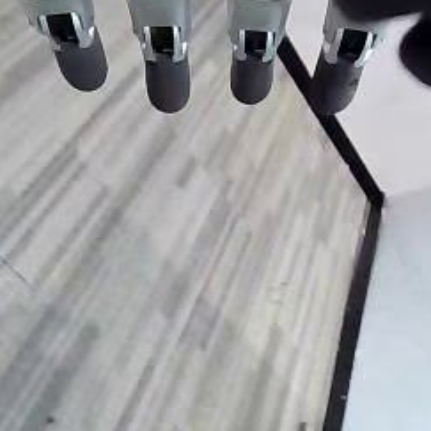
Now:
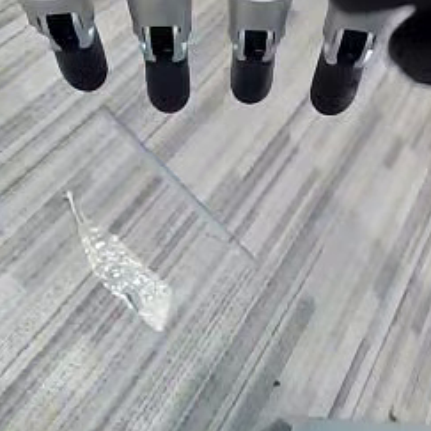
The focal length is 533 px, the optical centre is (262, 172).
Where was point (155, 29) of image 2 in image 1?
on the gripper
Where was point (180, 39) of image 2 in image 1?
on the gripper
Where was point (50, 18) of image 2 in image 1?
on the gripper
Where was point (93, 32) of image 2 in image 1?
on the gripper
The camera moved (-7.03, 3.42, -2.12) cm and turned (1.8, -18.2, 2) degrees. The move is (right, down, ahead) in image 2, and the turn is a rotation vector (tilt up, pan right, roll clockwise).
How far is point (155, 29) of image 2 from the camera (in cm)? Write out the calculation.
Match in image 1: it moves with the camera, so can't triangulate
Depth by eye ~ 15.6 cm
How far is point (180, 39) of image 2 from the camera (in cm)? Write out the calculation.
Match in image 1: it moves with the camera, so can't triangulate
Depth by eye ~ 16.5 cm
